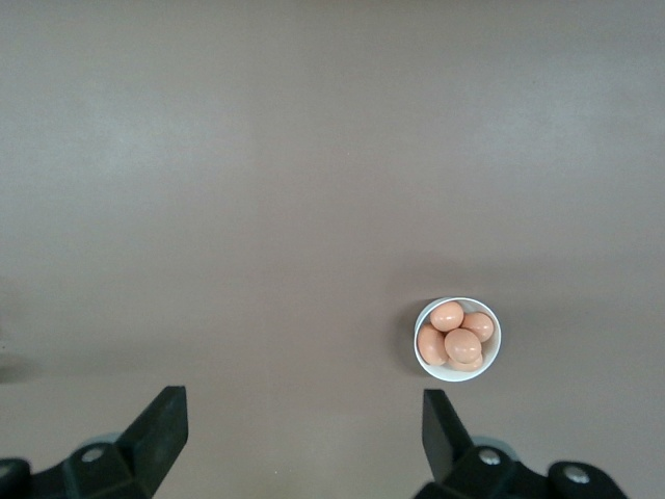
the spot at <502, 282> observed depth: 0.57 meters
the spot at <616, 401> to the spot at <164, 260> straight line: 0.70 meters
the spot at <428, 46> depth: 0.52 meters
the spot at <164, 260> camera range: 0.55 meters
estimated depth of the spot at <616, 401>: 0.61 meters
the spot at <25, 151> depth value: 0.52 meters
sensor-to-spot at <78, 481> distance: 0.10 meters
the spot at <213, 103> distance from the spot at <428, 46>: 0.29 meters
